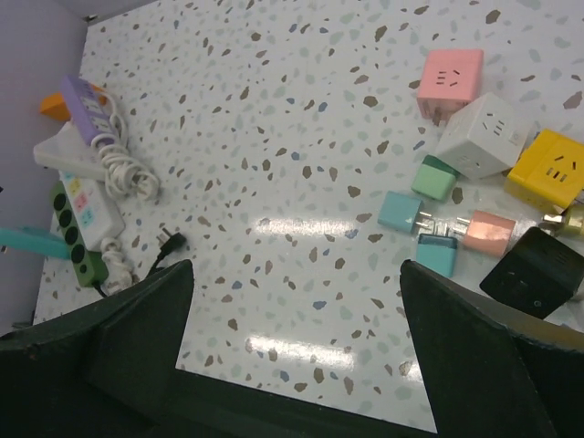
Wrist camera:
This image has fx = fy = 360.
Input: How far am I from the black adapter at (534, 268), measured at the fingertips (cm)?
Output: 26.4
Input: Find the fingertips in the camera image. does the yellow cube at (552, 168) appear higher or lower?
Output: higher
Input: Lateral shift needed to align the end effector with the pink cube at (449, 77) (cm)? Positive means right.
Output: +16.4
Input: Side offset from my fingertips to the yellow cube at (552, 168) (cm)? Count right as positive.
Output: +24.0
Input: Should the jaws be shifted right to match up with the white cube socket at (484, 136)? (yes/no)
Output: yes
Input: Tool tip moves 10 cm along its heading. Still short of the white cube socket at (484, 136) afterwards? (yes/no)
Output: yes
